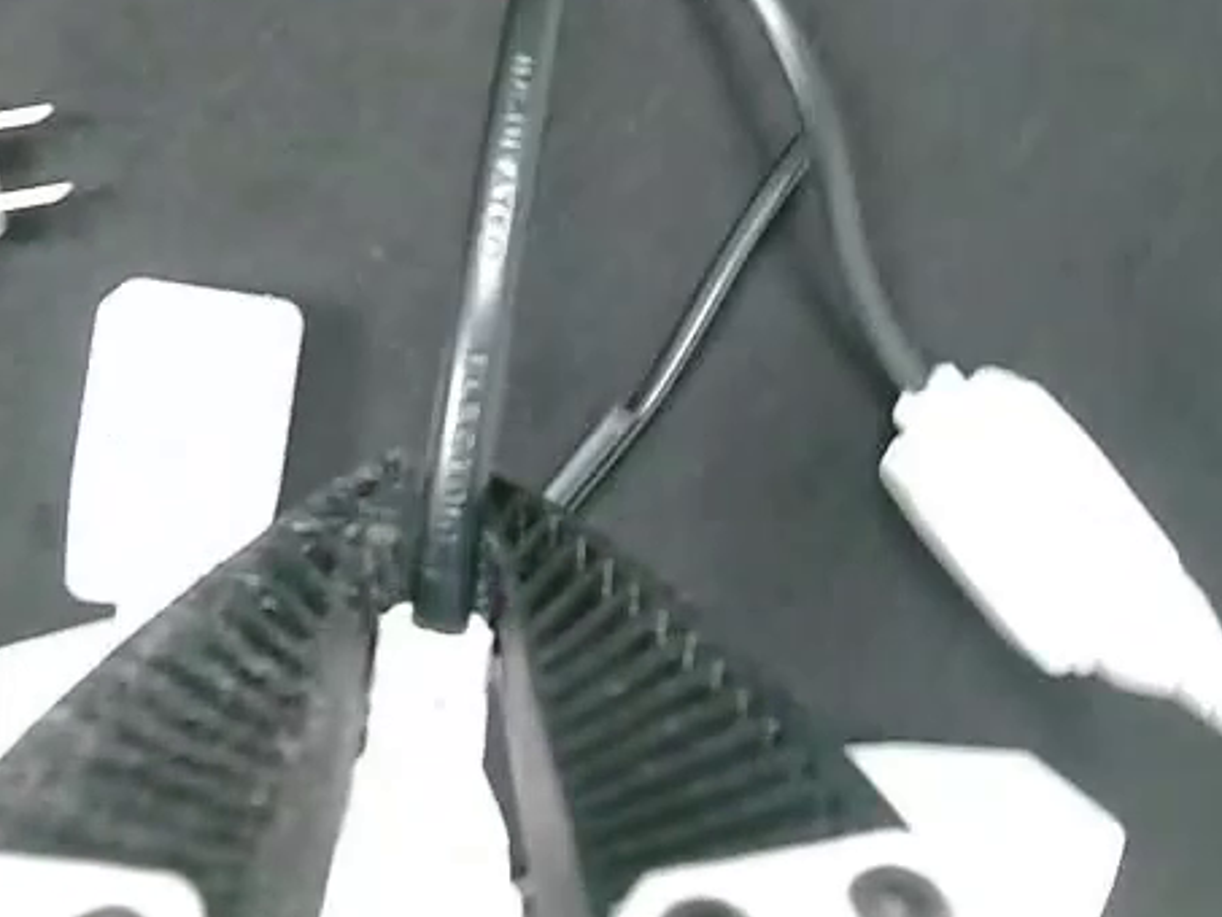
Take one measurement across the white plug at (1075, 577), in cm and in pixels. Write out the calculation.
Real span ≈ 3.4 cm
Edge pixels: (1004, 637), (1151, 515)
Apparent span = √((1151 - 1004)² + (637 - 515)²) = 191 px
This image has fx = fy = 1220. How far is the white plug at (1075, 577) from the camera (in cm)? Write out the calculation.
Distance from the camera = focal length × real span / apparent span = 1220 × 3.4 / 191 = 21.7 cm
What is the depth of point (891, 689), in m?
0.243
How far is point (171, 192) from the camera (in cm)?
21.0
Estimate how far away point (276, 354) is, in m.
0.196
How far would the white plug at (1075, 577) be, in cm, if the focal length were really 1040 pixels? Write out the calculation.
Distance from the camera = focal length × real span / apparent span = 1040 × 3.4 / 191 = 18.5 cm
